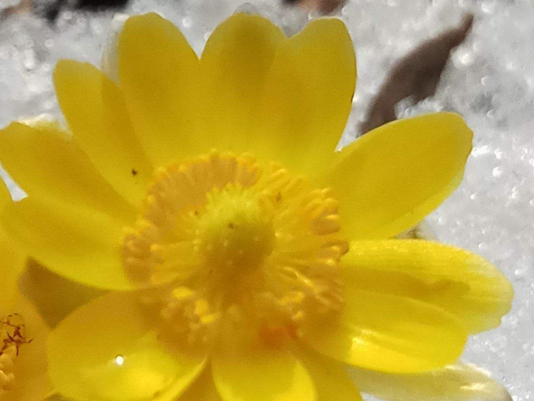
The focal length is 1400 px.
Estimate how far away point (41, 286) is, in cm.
9.2
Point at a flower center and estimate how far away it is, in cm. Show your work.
Position in the image: (236, 249)
Endpoints: (124, 236), (339, 259)
Span in the image = √((339 - 124)² + (259 - 236)²) = 216 px
Actual span ≈ 1.4 cm
Depth = focal length · actual span / span in the image = 1400 · 1.4 / 216 = 9.1 cm
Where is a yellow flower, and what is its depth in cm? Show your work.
Position in the image: (245, 250)
Endpoints: (56, 90), (505, 397)
Span in the image = √((505 - 56)² + (397 - 90)²) = 544 px
Actual span ≈ 3.6 cm
Depth = focal length · actual span / span in the image = 1400 · 3.6 / 544 = 9.3 cm
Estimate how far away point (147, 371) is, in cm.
9.0
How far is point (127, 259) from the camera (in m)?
0.093
